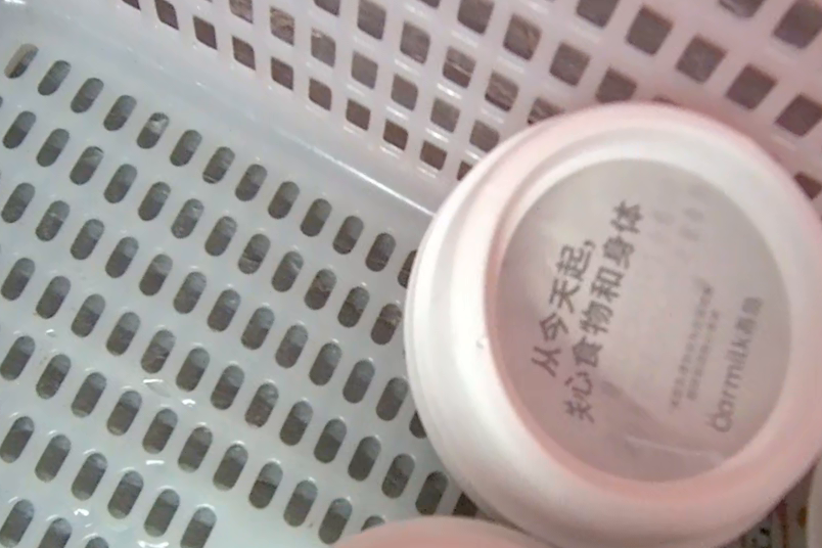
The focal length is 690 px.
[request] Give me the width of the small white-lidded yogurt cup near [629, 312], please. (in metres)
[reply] 0.071 metres
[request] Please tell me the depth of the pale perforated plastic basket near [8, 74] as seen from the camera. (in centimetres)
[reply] 18.0 centimetres
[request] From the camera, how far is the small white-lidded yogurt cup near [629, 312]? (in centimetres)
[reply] 11.7 centimetres
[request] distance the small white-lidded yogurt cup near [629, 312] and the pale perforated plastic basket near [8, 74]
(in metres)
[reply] 0.171 metres
